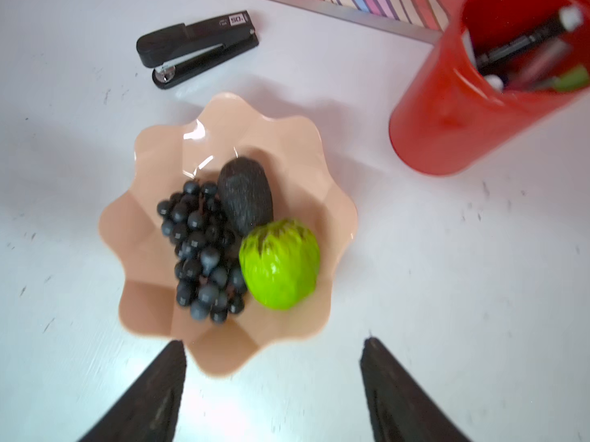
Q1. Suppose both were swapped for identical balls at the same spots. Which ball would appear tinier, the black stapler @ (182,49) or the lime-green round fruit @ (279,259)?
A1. the black stapler

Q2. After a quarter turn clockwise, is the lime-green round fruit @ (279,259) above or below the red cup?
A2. above

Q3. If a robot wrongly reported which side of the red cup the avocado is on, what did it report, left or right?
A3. right

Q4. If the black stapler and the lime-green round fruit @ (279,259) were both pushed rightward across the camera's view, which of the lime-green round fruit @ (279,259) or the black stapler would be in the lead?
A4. the lime-green round fruit

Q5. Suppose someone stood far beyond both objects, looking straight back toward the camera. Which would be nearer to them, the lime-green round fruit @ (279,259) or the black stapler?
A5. the black stapler

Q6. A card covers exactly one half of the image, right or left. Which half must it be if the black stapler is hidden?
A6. left

